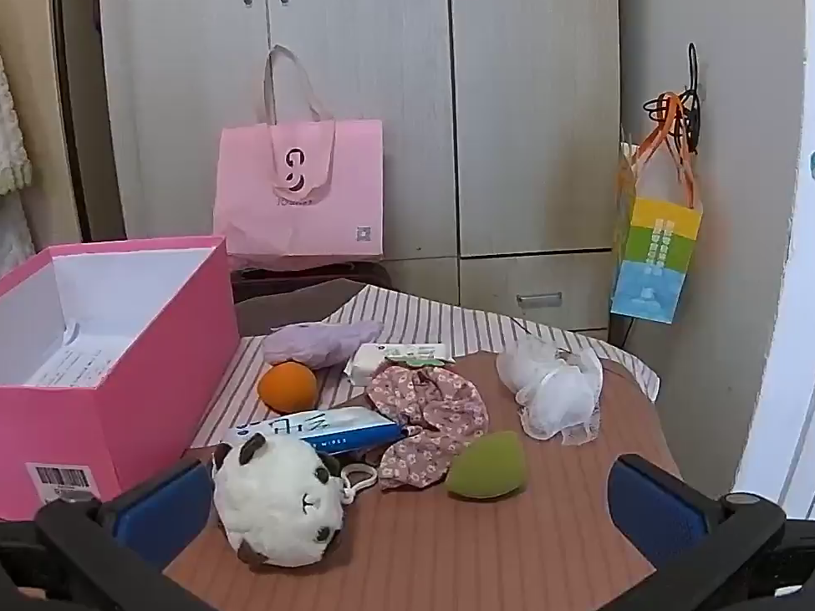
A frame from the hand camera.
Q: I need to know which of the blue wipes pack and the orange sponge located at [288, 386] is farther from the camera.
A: orange sponge
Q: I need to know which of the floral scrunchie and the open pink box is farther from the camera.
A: floral scrunchie
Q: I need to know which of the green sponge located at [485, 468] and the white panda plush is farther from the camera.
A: green sponge
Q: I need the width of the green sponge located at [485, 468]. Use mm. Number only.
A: 52
